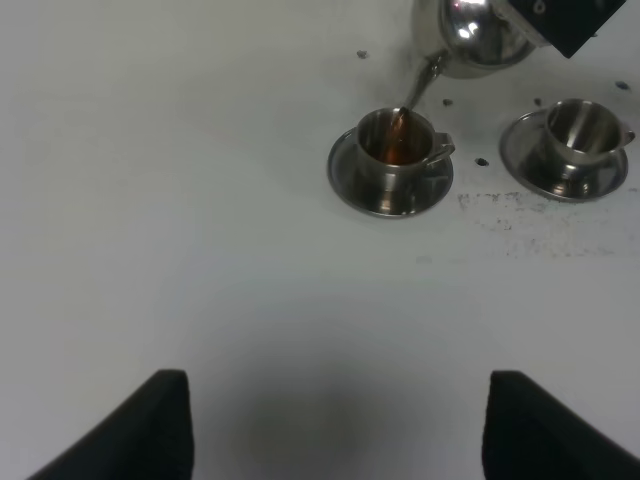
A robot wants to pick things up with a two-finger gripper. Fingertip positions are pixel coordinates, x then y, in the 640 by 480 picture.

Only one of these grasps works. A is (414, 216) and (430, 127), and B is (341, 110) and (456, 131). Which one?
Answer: A

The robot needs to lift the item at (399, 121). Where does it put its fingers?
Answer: [[326, 165], [451, 186]]

